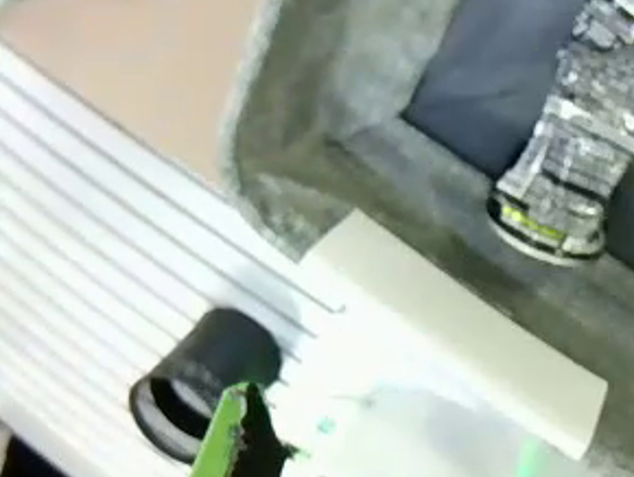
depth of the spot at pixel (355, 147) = 34.6 cm.
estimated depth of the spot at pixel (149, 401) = 57.4 cm.
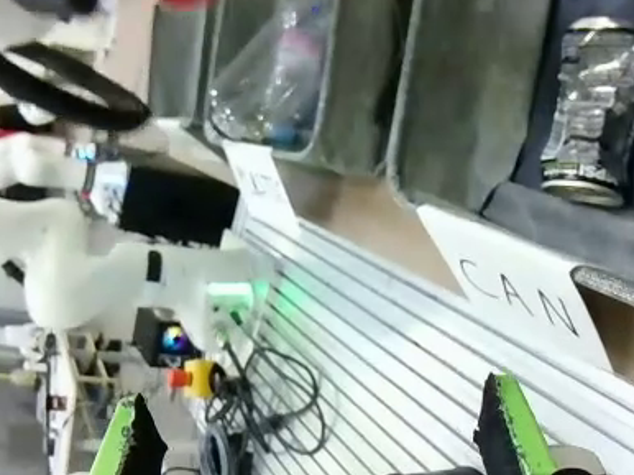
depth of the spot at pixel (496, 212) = 41.6 cm.
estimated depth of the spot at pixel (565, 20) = 38.3 cm.
